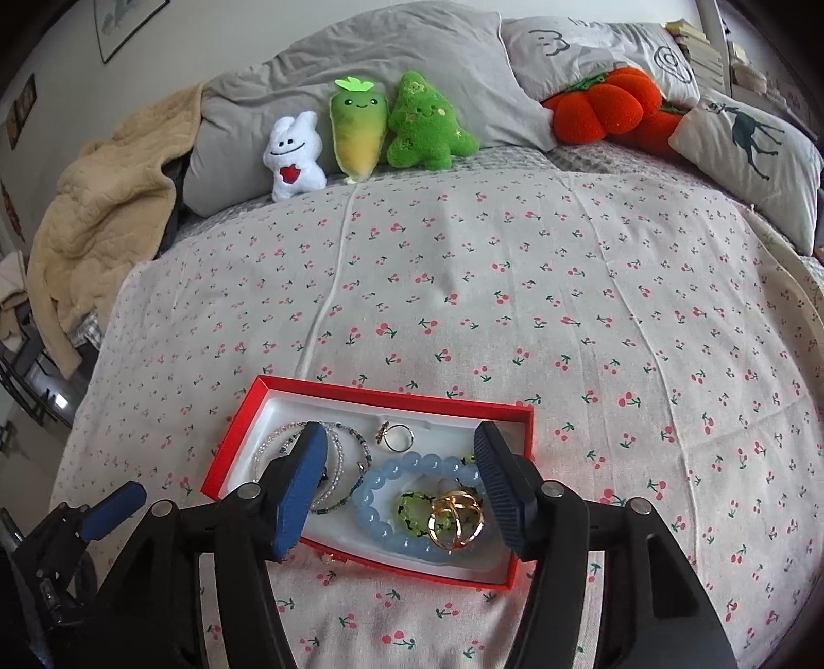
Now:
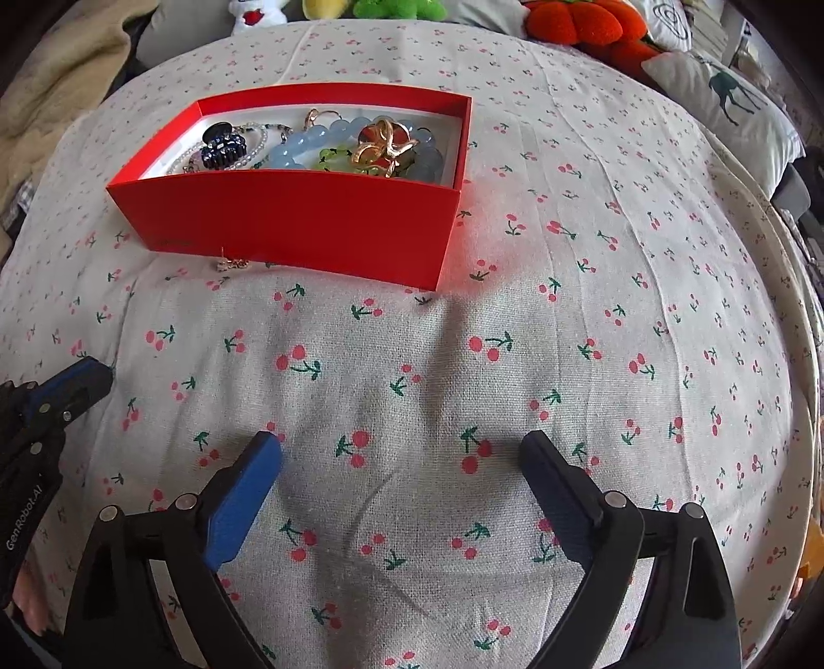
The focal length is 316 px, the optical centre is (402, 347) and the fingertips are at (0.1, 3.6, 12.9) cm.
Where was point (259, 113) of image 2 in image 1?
[328, 408]
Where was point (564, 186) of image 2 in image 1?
[623, 428]
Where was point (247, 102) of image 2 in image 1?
[314, 392]
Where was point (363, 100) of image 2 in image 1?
[429, 411]
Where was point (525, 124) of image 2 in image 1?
[585, 344]
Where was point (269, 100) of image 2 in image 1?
[335, 394]
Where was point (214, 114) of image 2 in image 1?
[281, 392]
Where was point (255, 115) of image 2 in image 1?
[324, 409]
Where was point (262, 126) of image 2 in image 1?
[336, 433]
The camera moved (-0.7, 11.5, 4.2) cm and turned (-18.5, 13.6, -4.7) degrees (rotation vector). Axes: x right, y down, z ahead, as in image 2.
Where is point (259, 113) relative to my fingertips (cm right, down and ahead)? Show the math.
Same point in image 1: (328, 408)
Lens distortion: too large to triangulate
Depth ≈ 14.0 cm
Right of the camera ≈ -8.8 cm
Down from the camera ≈ -14.3 cm
From the fingertips = (right, down, depth) - fingertips = (-8.8, -14.3, 14.0) - (0.1, 3.6, 12.9) = (-8.9, -17.9, 1.1) cm
Is that point where the fingertips would close? no
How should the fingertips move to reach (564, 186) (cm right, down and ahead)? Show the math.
Same point in image 1: (623, 428)
Lens distortion: too large to triangulate
Depth ≈ 17.6 cm
Right of the camera ≈ 11.1 cm
Down from the camera ≈ -11.0 cm
From the fingertips = (right, down, depth) - fingertips = (11.1, -11.0, 17.6) - (0.1, 3.6, 12.9) = (11.0, -14.6, 4.7) cm
Is that point where the fingertips would close? no
